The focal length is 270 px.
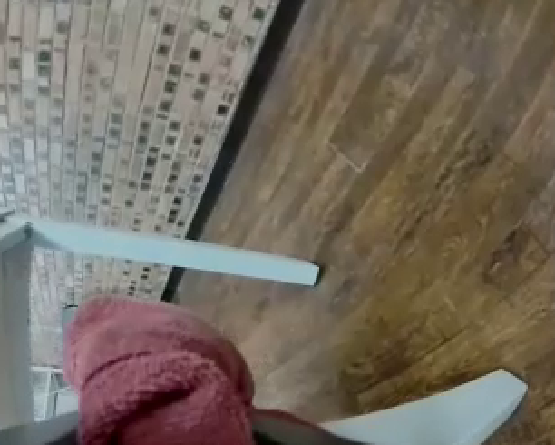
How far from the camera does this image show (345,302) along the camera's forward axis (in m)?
0.664

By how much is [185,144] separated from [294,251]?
0.707m

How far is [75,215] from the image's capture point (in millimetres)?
1150

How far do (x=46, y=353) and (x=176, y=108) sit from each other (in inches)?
99.19

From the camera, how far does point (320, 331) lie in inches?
27.67

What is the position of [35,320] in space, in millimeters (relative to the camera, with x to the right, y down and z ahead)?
(-1825, 725, 1455)

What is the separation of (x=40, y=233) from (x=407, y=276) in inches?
28.06

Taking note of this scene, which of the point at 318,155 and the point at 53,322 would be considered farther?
the point at 53,322

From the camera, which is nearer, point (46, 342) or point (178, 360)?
point (178, 360)

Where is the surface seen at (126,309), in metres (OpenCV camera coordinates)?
(-0.054, 0.031, 0.085)

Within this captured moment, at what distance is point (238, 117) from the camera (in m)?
1.198

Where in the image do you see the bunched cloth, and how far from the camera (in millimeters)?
(156,398), 60 millimeters

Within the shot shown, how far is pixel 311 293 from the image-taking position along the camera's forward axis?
29.91 inches

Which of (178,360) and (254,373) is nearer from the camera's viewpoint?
(178,360)

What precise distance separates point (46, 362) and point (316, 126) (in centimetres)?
307.6

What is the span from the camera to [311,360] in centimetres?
69.6

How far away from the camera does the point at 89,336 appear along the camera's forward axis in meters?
0.072

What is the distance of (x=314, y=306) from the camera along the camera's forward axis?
73.8 cm
